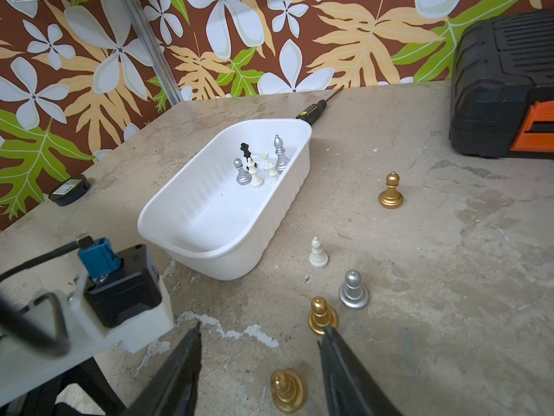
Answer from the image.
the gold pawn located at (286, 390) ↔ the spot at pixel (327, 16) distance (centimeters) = 61.5
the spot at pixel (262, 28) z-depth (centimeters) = 57.6
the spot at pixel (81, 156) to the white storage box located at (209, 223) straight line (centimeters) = 56.7
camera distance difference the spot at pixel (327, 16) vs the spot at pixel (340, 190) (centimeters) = 18.2
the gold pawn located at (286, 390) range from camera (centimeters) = 17.3
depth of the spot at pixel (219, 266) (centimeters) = 22.4
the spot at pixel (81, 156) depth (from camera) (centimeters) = 62.4
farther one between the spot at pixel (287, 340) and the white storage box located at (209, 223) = white storage box located at (209, 223)
